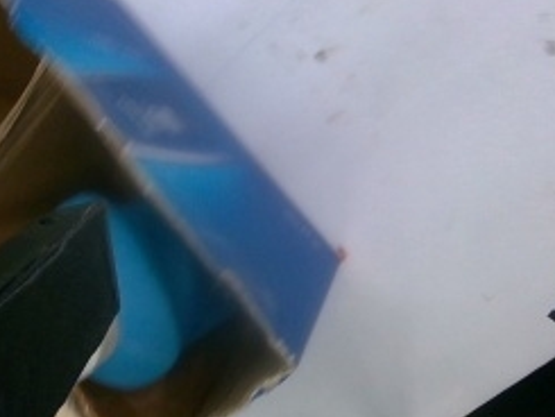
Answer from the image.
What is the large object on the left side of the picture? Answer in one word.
Box
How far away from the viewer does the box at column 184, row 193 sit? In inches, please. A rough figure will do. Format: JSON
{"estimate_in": 8}
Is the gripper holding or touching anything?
The dark gripper finger is up against a rounded bright blue object, but it's not clear whether it is gripping it.
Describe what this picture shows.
A blurry close-up shows a dark gripper finger reaching into an open blue cardboard box with a rounded bright blue item inside, on a white surface with a few small marks.
